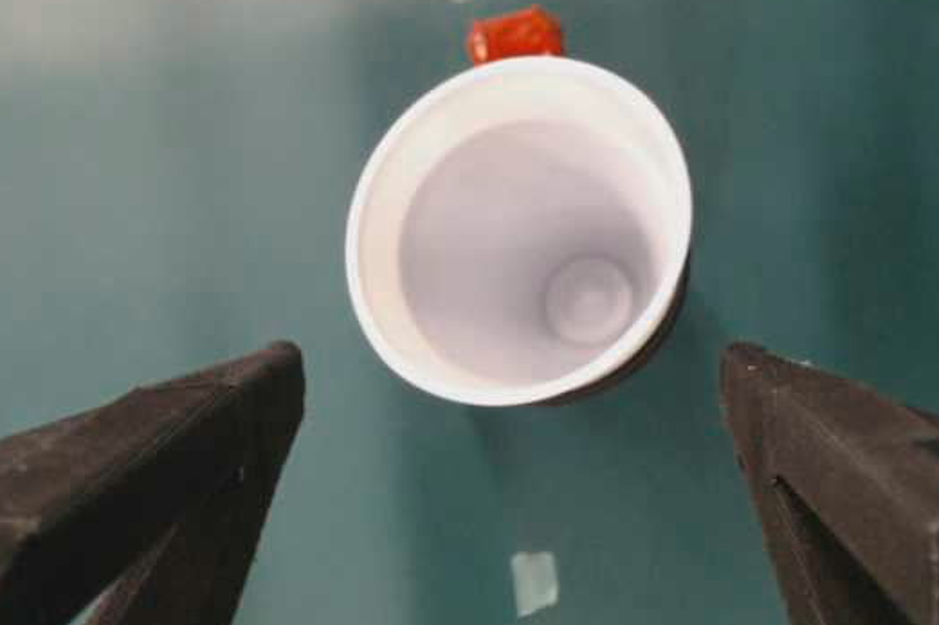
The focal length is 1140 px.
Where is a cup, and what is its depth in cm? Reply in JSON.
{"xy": [523, 254], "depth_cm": 30.2}
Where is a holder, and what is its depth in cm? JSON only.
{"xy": [644, 344], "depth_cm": 24.7}
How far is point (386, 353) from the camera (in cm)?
24.2
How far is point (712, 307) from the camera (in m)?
0.325
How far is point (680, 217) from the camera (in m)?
0.236
